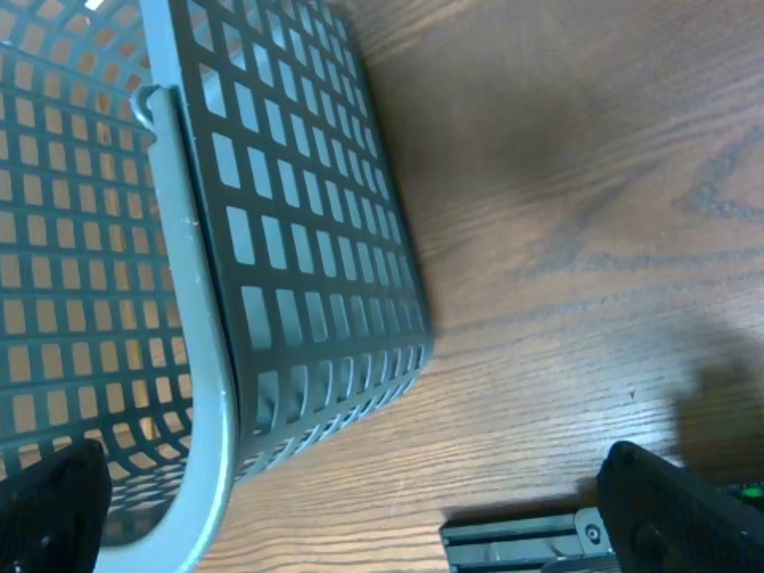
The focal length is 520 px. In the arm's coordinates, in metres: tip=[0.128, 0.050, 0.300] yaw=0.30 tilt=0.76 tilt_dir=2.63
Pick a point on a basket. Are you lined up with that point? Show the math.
Basket: pixel (159, 304)
Going straight down, the gripper lands at: (594, 365)
Gap right in the picture ≈ -0.309 m
Gap up in the picture ≈ 0.040 m
Picture right, in the arm's axes = (cos(yaw), sin(yaw)) = (cos(0.30), sin(0.30)) = (0.955, 0.296)
Picture up, in the arm's axes = (-sin(yaw), cos(yaw)) = (-0.296, 0.955)
Move = gap right × picture right + gap up × picture up = -0.309 × (0.955, 0.296) + 0.040 × (-0.296, 0.955) = (-0.307, -0.053) m
Goal = tip + move = (0.128, 0.050) + (-0.307, -0.053) = (-0.179, -0.003) m
Length of the move = √((-0.307)² + (-0.053)²) = 0.312 m
Lined up (within 0.02 m)? 0.312 ≥ 0.02, so no
